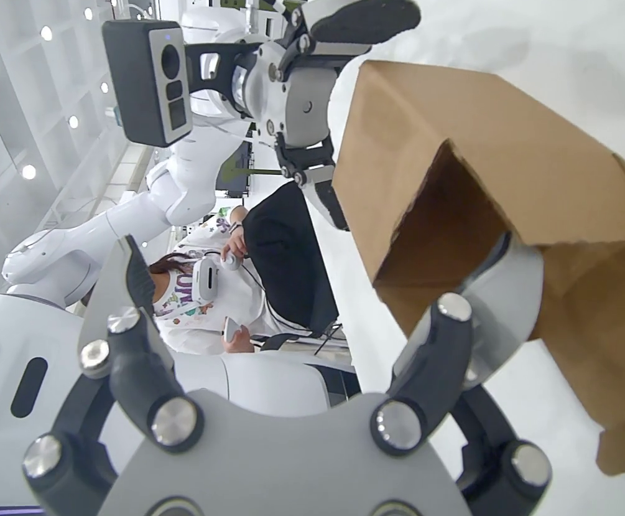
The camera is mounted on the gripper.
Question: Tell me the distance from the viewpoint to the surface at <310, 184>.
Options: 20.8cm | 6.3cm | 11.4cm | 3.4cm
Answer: 20.8cm

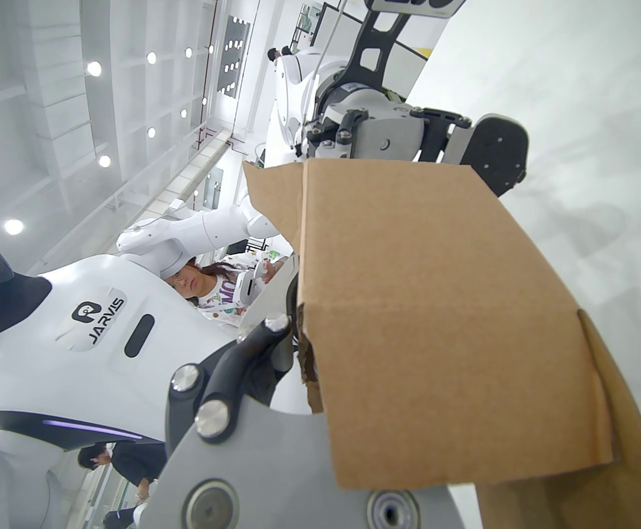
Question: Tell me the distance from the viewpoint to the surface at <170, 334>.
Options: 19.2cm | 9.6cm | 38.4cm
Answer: 38.4cm

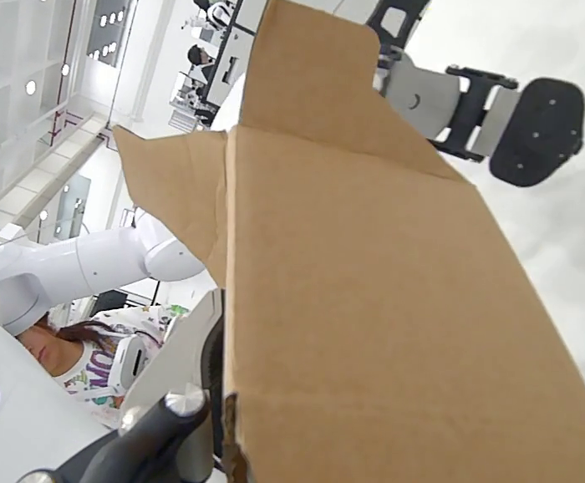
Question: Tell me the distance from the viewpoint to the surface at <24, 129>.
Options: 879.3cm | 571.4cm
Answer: 571.4cm

